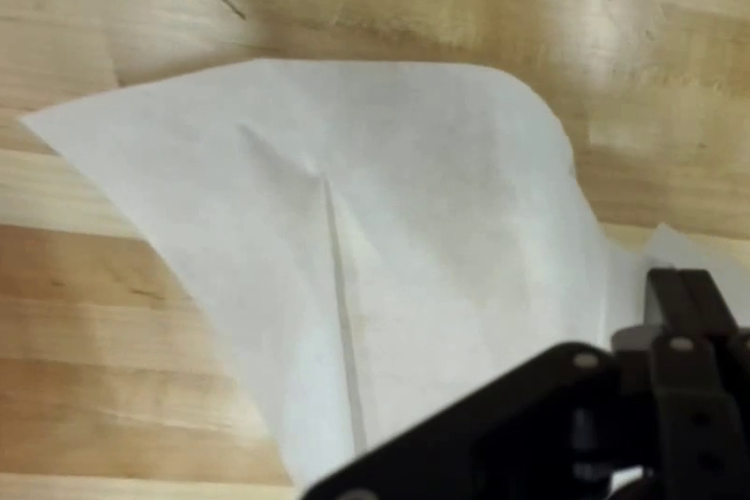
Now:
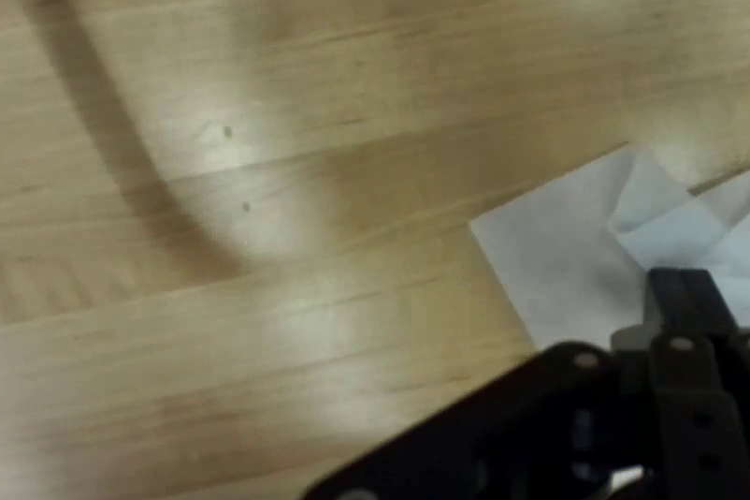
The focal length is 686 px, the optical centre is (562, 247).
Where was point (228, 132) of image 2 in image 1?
out of view
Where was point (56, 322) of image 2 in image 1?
out of view
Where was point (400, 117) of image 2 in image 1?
out of view
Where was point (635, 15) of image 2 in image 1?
out of view
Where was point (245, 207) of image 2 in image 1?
out of view
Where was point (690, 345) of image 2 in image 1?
on the gripper
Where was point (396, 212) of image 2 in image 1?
out of view
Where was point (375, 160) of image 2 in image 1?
out of view
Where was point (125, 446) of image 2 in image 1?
out of view
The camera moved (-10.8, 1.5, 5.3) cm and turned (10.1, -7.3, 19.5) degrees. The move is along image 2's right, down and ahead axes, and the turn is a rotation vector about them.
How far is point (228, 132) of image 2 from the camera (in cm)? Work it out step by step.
In image 1: out of view, so can't triangulate
Estimated depth ≈ 16.6 cm
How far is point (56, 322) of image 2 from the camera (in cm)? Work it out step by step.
In image 1: out of view, so can't triangulate
Estimated depth ≈ 17.0 cm
